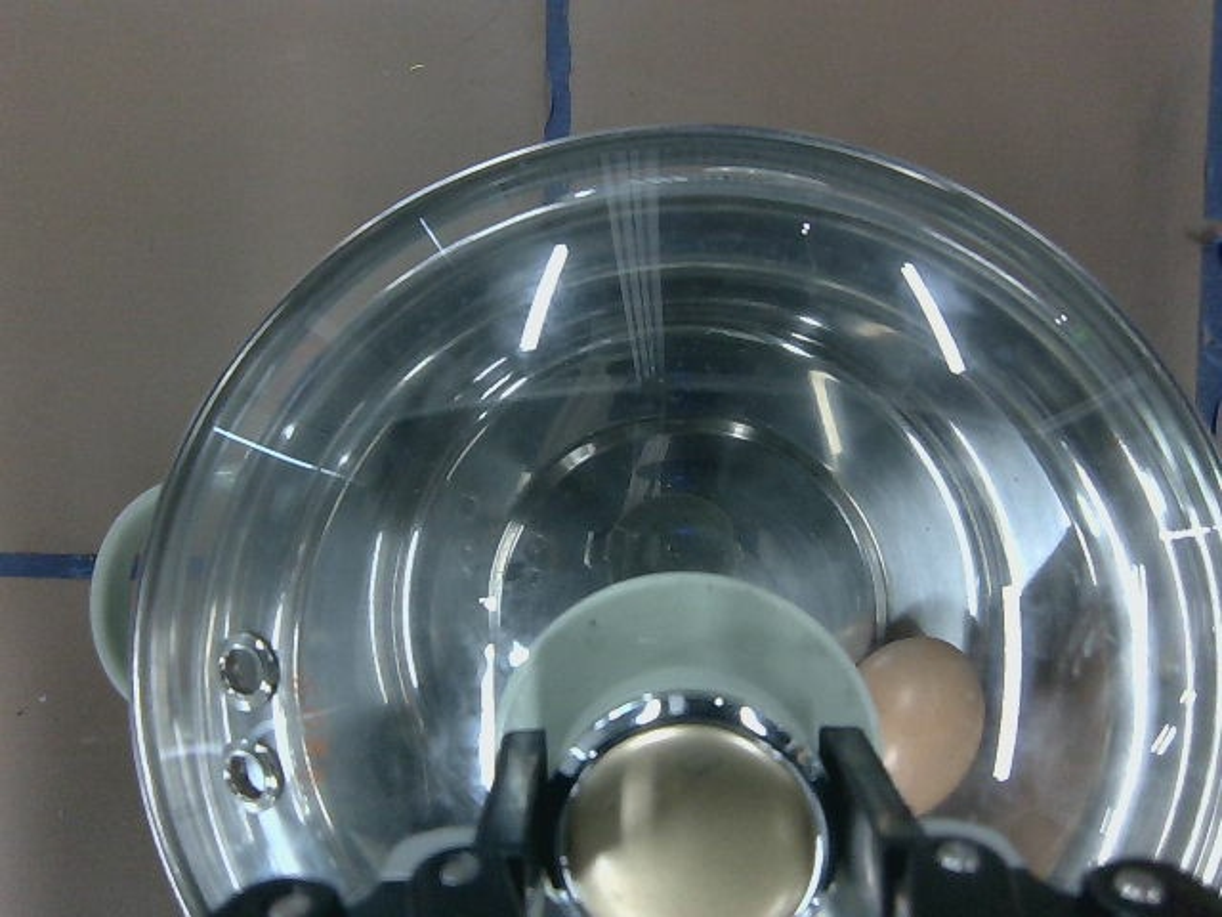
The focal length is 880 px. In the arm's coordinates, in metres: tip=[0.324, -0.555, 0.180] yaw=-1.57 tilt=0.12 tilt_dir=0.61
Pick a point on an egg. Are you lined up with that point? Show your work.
Egg: pixel (923, 682)
Spot straight below the gripper: (682, 784)
Gap right in the picture ≈ 0.071 m
Gap up in the picture ≈ -0.008 m (measured in the arm's xy plane; from this camera angle, the point appears above the landing spot)
Picture right, in the arm's axes = (cos(yaw), sin(yaw)) = (cos(-1.57), sin(-1.57)) = (0.001, -1.000)
Picture up, in the arm's axes = (-sin(yaw), cos(yaw)) = (1.000, 0.001)
Move = gap right × picture right + gap up × picture up = 0.071 × (0.001, -1.000) + (-0.008) × (1.000, 0.001) = (-0.008, -0.071) m
New position = tip + move = (0.324, -0.555) + (-0.008, -0.071) = (0.316, -0.626) m
Length of the move = √((-0.008)² + (-0.071)²) = 0.071 m
Lined up (within 0.02 m)? 0.071 ≥ 0.02, so no
